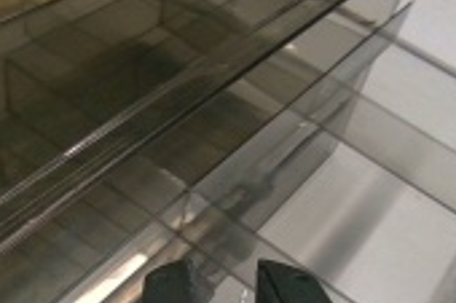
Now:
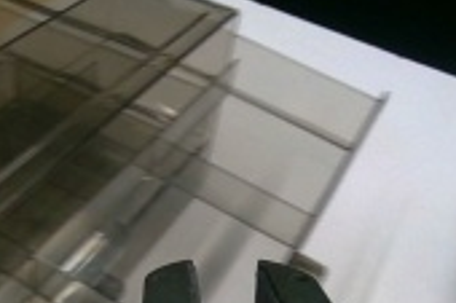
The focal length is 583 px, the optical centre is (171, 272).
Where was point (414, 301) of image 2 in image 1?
out of view
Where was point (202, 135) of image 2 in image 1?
[354, 91]
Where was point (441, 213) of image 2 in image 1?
out of view
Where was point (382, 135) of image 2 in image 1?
out of view
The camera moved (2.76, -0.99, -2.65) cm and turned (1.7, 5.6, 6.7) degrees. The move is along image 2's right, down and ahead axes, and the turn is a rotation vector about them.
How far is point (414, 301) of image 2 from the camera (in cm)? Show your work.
In image 1: out of view, so can't triangulate
Depth ≈ 29.6 cm
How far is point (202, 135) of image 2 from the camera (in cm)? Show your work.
In image 1: (354, 91)
Lens distortion: small
With the camera's turn undone = (354, 91) rotated by (-1.7, -5.6, -6.7) degrees = (271, 98)
Disparity in x = 271 - 202 = 69 px
Pixels from centre = 271 - 171 = 100 px
Depth = (focal length × move right - pixels from centre × move ahead) / disparity = (583 × 2.76 - 100 × (-2.65)) / 69 = (1609.08 - (-265)) / 69 = 1874.08 / 69 = 27.2 cm
